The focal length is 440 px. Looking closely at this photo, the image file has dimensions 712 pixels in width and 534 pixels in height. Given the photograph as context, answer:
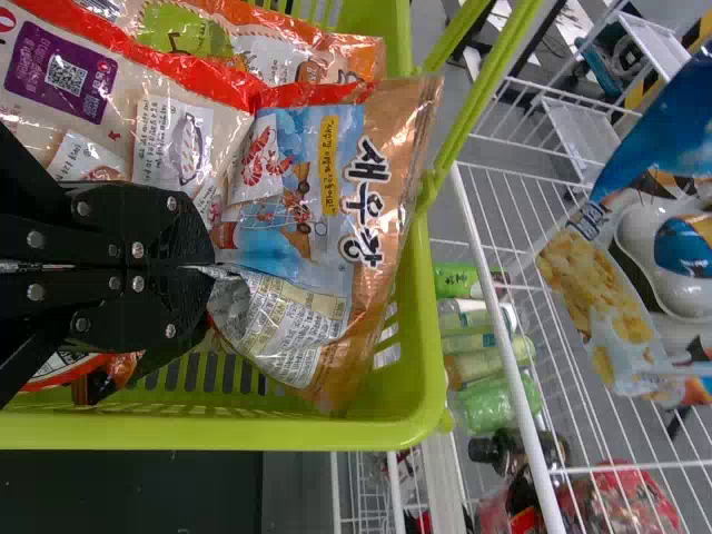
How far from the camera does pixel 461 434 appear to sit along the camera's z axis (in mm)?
598

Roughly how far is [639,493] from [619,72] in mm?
2295

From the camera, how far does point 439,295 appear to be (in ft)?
2.278

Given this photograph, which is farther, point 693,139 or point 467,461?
point 467,461

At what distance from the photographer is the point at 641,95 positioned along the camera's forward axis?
194.3 cm

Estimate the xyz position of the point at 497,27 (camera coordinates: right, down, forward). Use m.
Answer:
(0.773, -1.344, 2.456)

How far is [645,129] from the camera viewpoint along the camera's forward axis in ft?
1.276

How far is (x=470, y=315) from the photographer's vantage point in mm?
662

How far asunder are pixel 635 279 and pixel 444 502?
366mm

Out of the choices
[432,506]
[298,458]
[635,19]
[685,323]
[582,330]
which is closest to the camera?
[685,323]

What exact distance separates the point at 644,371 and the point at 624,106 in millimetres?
2113

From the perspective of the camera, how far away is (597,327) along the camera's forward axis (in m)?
0.388

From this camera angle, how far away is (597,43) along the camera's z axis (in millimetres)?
2261

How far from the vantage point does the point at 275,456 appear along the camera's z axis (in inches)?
33.33

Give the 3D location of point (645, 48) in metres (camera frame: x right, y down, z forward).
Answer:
(1.016, -0.774, 1.550)

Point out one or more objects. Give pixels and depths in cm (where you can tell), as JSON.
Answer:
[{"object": "large blue-and-red pouch", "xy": [689, 250], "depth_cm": 33.5}, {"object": "dark-capped bottle", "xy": [518, 448]}]

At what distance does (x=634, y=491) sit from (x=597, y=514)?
0.045 m

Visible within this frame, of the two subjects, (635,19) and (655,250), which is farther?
(635,19)
